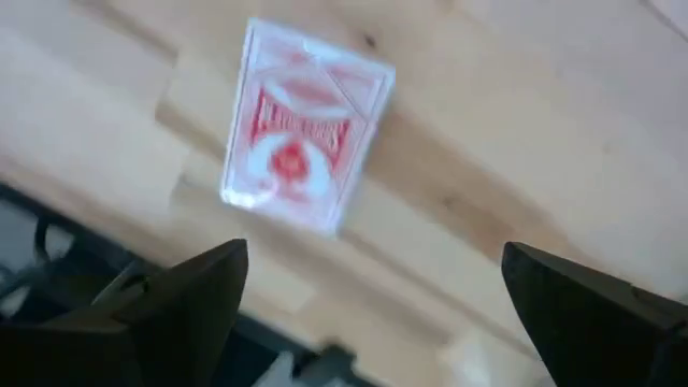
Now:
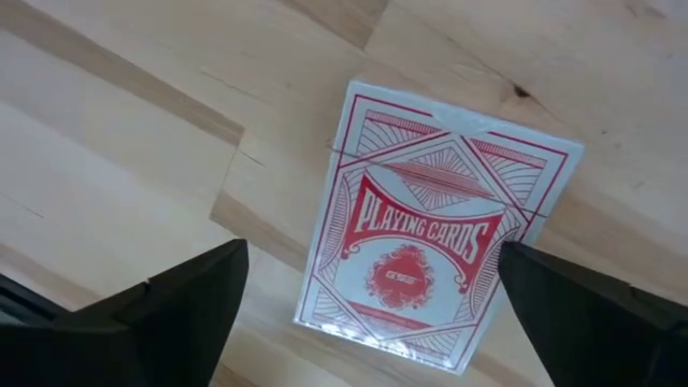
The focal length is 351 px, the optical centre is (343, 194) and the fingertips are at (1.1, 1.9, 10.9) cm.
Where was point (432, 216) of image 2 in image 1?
[307, 118]
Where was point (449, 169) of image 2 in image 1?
[315, 84]
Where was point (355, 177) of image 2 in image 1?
[255, 89]
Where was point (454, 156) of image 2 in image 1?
[316, 75]
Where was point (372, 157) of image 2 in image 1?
[266, 74]
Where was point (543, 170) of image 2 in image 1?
[372, 87]
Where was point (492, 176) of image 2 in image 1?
[342, 91]
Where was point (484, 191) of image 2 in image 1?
[337, 101]
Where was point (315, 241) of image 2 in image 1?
[231, 136]
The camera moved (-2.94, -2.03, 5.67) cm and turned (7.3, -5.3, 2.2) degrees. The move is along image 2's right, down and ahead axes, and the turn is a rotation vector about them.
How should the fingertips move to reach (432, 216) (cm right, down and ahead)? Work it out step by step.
Match in image 1: (307, 118)
Lens distortion: small
With the camera's turn undone = (307, 118) rotated by (-7.3, 5.3, -2.2) degrees = (338, 165)
Parallax in x = 338 − 432 = -94 px
Pixels from centre = 338 − 343 = -5 px
Depth = (focal length × move right − pixels from centre × move ahead) / parallax = (351 × (-2.94) − (-5) × 5.67) / (-94) = (-1031.94 − (-28.35)) / (-94) = -1003.59 / (-94) = 10.7 cm
Right of the camera = (x − centre x) × depth / focal length = (432 − 343) × 10.7 / 351 = 2.7 cm
Down from the camera = (y − centre y) × depth / focal length = (216 − 194) × 10.7 / 351 = 0.7 cm
Offset = (right, down, depth) − fingertips = (2.7, 0.7, 10.7) − (1.1, 1.9, 10.9) = (1.6, -1.2, -0.2) cm
If I closed now, would that point be between the fingertips? maybe
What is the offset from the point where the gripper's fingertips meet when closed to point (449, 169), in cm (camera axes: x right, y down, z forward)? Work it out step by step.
Match in image 1: (315, 84)
Lens distortion: small
With the camera's turn undone = (315, 84) rotated by (-7.3, 5.3, -2.2) degrees = (345, 132)
Parallax in x = 345 − 449 = -104 px
Pixels from centre = 345 − 343 = 2 px
Depth = (focal length × move right − pixels from centre × move ahead) / parallax = (351 × (-2.94) − 2 × 5.67) / (-104) = (-1031.94 − 11.34) / (-104) = -1043.28 / (-104) = 10.0 cm
Right of the camera = (x − centre x) × depth / focal length = (449 − 343) × 10.0 / 351 = 3.0 cm
Down from the camera = (y − centre y) × depth / focal length = (169 − 194) × 10.0 / 351 = -0.7 cm
Offset = (right, down, depth) − fingertips = (3.0, -0.7, 10.0) − (1.1, 1.9, 10.9) = (1.9, -2.6, -0.9) cm
If I closed now, would that point be between the fingertips? no
